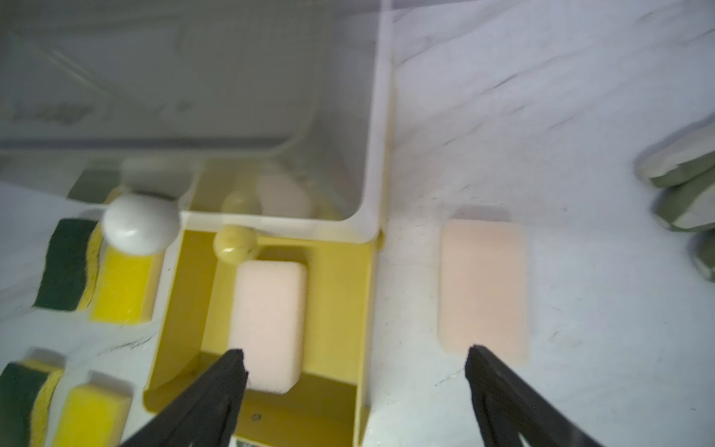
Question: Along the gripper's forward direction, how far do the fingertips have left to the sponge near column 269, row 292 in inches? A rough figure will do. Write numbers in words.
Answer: Five inches

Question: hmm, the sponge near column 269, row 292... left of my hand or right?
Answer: Left

